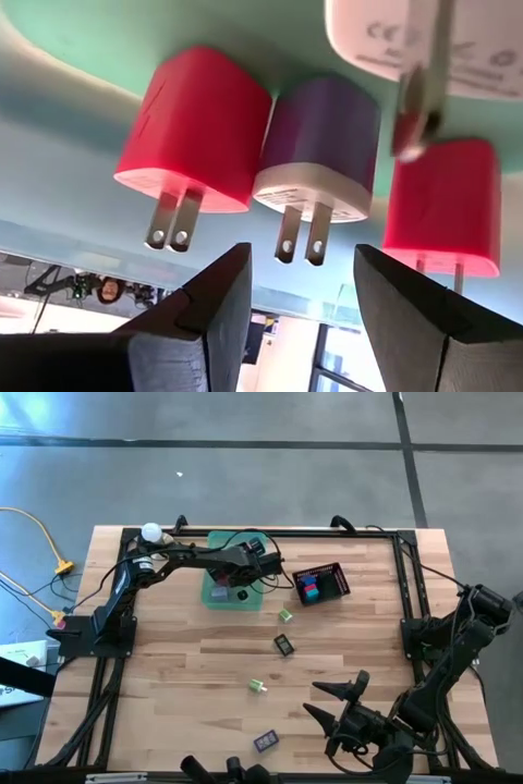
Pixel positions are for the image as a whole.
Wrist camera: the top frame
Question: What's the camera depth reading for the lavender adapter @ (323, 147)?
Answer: 9.5 centimetres

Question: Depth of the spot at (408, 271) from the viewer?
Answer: 7.9 centimetres

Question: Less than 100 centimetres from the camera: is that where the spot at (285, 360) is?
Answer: nope

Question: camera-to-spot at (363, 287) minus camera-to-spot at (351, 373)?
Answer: -309.3 centimetres

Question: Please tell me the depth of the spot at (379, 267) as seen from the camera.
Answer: 8.3 centimetres

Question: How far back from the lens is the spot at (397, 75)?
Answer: 9.0 centimetres

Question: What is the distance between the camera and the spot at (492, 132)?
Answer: 10.4 centimetres

